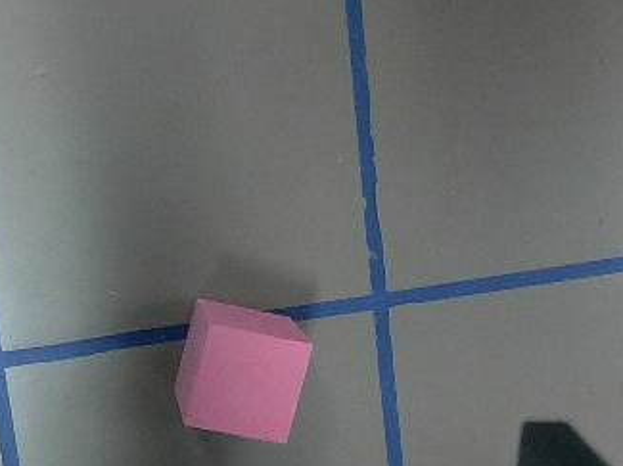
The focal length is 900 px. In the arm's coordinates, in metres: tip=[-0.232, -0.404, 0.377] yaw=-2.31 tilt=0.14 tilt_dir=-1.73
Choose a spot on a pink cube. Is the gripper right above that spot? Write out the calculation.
Pink cube: pixel (244, 372)
Spot straight below the gripper: (140, 209)
Gap right in the picture: about 0.052 m
Gap up in the picture: about -0.084 m
Picture right, in the arm's axes = (cos(yaw), sin(yaw)) = (cos(-2.31), sin(-2.31)) = (-0.674, -0.739)
Picture up, in the arm's axes = (-sin(yaw), cos(yaw)) = (0.739, -0.674)
Move = gap right * picture right + gap up * picture up = 0.052 * (-0.674, -0.739) + (-0.084) * (0.739, -0.674) = (-0.097, 0.018) m
Goal = tip + move = (-0.232, -0.404) + (-0.097, 0.018) = (-0.329, -0.386) m
Distance to move = sqrt((-0.097)^2 + 0.018^2) = 0.099 m
Lined up (within 0.02 m)? 0.099 >= 0.02, so no
